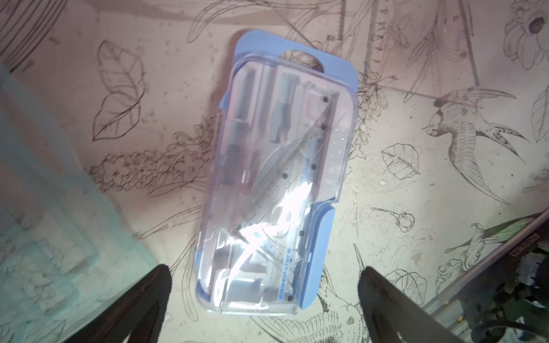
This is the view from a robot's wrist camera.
left or right for the case at <288, 106>
Answer:
Pretty sure it's right.
What distance separates the case at <288, 106> from the camera? (in cm)
Answer:
Approximately 15cm.
In the wrist cam view, is the case at <288, 106> up or down from where the gripper points, and by how much? (in cm)
Answer:
I'd say 6cm up.
